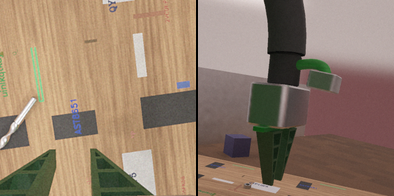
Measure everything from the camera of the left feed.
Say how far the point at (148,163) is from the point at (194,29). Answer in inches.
~6.1 inches.
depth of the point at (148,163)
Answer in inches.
~8.7 inches.
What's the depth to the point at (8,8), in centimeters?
~19.2 centimeters.
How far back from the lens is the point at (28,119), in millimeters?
~204 millimeters.
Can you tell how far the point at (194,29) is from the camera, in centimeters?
~21.0 centimeters.
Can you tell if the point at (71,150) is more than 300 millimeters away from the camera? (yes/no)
No.
